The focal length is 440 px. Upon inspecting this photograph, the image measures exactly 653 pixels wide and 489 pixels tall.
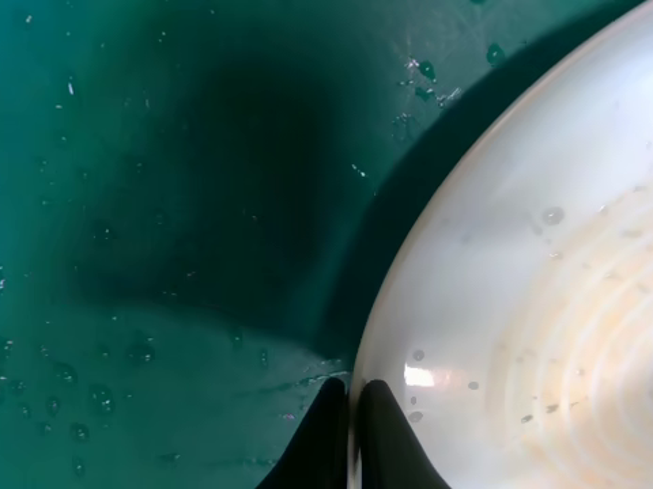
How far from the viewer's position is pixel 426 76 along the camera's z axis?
0.087m

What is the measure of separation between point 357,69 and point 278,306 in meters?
0.054

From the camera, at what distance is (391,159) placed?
92mm

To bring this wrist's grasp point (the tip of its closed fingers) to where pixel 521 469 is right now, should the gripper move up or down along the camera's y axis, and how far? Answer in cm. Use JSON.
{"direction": "down", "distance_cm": 2.6}

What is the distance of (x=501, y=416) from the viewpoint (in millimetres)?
108

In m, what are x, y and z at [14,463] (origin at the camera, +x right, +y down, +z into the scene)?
(-0.080, 0.057, 0.118)

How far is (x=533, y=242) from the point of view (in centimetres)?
9.3

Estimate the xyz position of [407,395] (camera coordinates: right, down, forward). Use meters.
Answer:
(0.020, 0.037, 0.106)

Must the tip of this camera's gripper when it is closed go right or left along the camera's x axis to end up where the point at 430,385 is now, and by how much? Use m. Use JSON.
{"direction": "right", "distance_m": 0.020}

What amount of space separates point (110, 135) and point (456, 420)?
0.102 meters

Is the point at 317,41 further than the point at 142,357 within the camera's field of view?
No

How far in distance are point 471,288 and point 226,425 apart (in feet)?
0.229

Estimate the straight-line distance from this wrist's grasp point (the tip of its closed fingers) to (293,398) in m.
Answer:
0.021

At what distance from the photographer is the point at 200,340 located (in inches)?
4.16

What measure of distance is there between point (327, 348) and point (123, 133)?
0.064 metres

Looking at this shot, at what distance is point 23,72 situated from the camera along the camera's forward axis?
88mm

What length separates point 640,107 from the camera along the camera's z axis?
85 mm

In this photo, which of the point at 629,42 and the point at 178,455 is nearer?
the point at 629,42

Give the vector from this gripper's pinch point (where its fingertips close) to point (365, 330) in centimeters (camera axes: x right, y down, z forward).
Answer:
(0.4, -1.4, 0.9)

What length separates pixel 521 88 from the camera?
8.7cm

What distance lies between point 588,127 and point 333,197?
0.054 m

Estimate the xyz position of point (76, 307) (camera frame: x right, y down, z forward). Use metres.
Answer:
(-0.057, 0.014, 0.104)

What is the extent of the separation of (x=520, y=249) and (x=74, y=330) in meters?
0.103

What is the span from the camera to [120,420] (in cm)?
11.3
